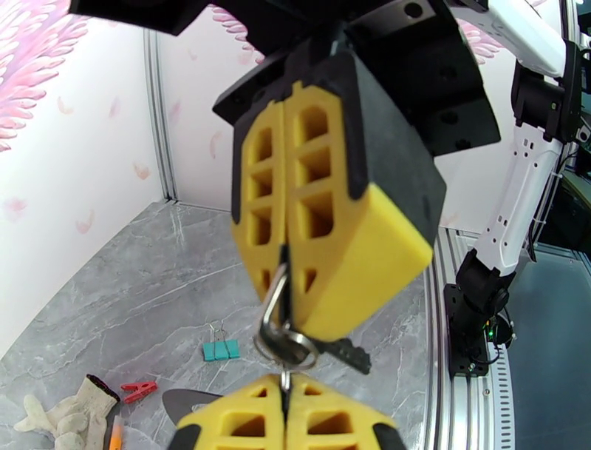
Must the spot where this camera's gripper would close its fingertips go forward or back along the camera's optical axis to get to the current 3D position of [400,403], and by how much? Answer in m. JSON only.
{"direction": "forward", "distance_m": 0.255}

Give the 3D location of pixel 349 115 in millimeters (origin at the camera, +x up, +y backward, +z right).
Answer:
(27, -68, 14)

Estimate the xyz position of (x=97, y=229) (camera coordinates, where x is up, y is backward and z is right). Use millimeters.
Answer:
(6, -637, -459)

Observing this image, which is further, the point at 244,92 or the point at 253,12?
the point at 244,92

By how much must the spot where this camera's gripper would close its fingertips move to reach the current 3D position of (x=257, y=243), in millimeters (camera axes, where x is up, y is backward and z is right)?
(45, -2, -12)

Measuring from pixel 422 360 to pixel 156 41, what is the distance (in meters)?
0.925

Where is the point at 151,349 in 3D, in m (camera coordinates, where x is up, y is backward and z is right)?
(-0.183, -0.420, -0.215)

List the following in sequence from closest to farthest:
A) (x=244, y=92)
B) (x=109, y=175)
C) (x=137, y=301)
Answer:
1. (x=244, y=92)
2. (x=137, y=301)
3. (x=109, y=175)

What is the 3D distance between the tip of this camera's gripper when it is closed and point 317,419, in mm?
22

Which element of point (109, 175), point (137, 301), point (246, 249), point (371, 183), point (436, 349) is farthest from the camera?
point (109, 175)

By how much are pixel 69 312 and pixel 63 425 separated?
270 mm

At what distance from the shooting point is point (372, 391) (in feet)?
1.199

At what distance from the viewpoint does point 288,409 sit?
0.223ft

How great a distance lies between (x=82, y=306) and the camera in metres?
0.483

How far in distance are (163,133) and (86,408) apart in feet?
2.350

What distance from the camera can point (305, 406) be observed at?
2.74 inches

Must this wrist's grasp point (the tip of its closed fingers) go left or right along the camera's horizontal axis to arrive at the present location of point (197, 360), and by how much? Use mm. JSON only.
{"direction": "left", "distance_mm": 137}

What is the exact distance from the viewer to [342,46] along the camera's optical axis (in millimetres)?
78

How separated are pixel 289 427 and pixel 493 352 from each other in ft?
1.604

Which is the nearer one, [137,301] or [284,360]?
[284,360]

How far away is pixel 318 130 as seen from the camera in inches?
3.26

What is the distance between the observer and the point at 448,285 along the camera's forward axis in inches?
20.48

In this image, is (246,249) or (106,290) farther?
(106,290)

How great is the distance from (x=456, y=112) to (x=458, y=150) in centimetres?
1.9

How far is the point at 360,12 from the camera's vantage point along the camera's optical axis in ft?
0.265

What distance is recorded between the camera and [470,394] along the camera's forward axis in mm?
337

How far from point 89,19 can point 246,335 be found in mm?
744
